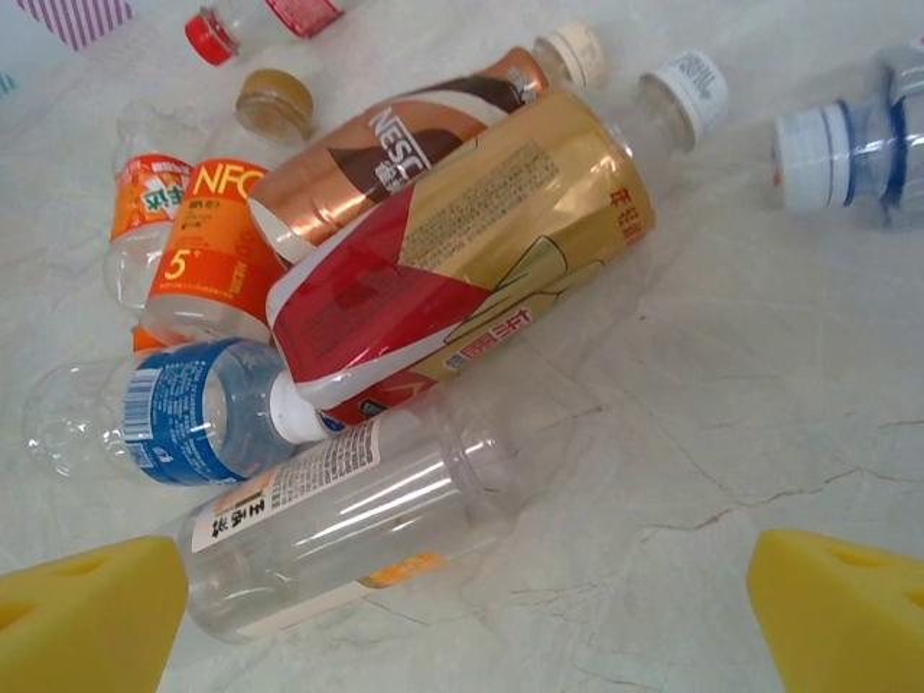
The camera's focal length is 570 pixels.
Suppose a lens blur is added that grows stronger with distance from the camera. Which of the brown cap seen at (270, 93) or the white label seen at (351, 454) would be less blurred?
the white label

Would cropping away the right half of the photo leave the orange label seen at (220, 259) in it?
yes

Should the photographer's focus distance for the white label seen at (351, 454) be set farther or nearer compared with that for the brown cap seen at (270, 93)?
nearer

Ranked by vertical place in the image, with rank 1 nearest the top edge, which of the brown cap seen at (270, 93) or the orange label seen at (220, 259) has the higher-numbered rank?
the orange label

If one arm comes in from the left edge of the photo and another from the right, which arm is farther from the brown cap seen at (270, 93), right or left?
right

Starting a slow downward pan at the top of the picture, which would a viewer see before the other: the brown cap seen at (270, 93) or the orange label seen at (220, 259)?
the brown cap

